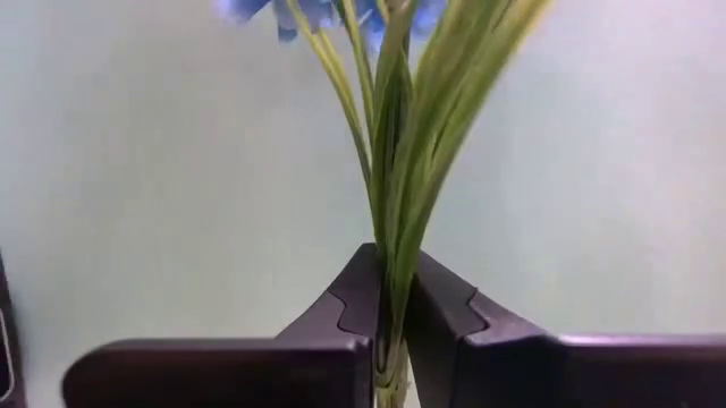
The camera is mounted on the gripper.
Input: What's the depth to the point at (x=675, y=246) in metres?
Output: 0.162
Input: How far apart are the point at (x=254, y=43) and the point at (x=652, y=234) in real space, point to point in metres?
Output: 0.202
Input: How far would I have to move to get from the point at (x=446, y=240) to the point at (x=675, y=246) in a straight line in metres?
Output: 0.102
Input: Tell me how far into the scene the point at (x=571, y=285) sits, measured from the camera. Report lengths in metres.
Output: 0.163
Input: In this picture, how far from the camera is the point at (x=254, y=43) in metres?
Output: 0.173
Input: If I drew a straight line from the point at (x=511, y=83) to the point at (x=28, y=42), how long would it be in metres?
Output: 0.232
